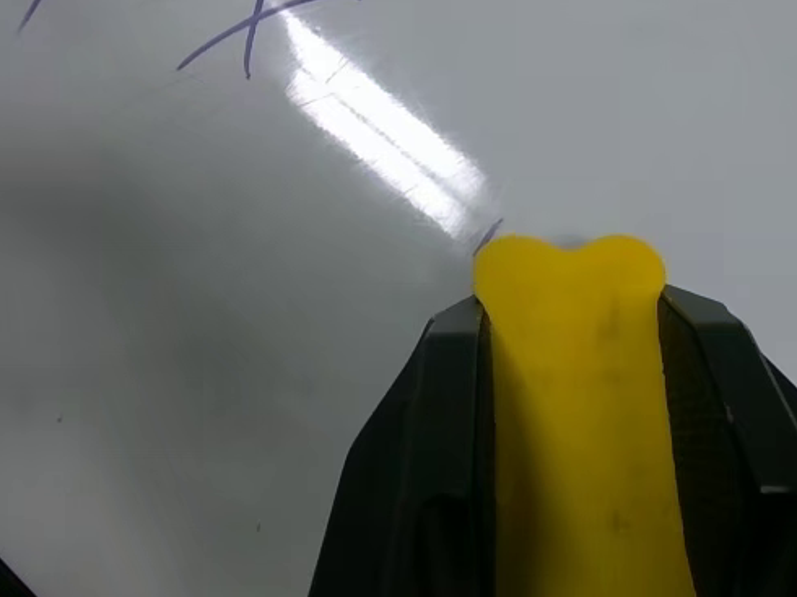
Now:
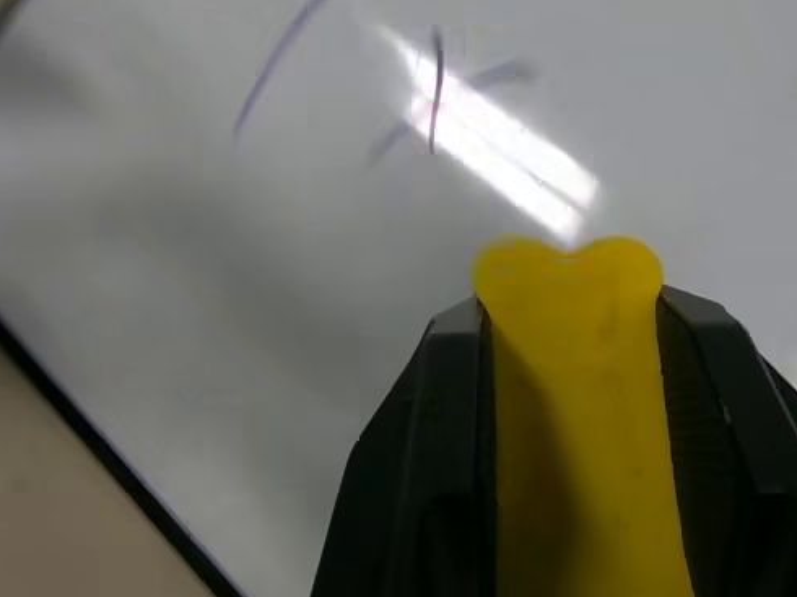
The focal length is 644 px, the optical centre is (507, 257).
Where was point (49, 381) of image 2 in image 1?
out of view
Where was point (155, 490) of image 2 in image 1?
out of view
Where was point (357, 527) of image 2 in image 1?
on the gripper
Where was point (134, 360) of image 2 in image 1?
out of view
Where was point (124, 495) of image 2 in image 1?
out of view
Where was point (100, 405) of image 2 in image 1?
out of view
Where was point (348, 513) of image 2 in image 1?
on the gripper
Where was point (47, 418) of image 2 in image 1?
out of view
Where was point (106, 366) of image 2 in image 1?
out of view
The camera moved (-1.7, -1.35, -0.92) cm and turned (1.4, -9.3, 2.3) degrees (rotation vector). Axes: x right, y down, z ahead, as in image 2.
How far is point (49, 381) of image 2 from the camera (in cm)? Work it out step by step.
Same point in image 1: out of view, so can't triangulate
Estimated depth: about 15.4 cm
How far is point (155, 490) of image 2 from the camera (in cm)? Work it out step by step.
Same point in image 1: out of view, so can't triangulate
Estimated depth: about 14.4 cm
